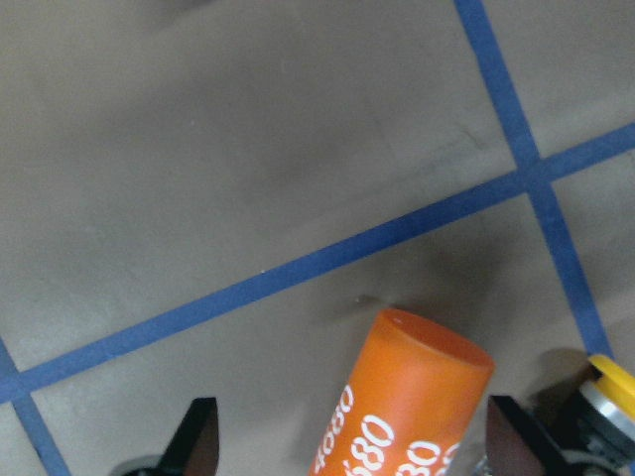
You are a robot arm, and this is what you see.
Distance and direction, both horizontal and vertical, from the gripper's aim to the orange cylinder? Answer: Right: 2.0 cm, up: 1.4 cm.
